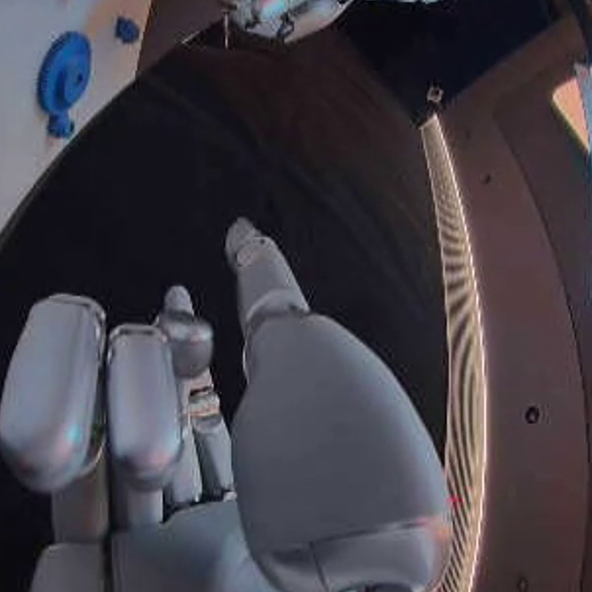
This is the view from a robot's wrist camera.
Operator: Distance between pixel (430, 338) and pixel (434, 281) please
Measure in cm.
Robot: ~35.4cm
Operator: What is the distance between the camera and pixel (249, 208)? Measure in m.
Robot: ~0.765m
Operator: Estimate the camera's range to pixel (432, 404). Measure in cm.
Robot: ~113.5cm
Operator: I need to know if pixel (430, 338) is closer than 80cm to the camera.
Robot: Nope
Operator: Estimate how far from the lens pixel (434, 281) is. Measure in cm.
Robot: ~149.1cm
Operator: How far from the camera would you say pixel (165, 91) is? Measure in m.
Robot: ~0.686m
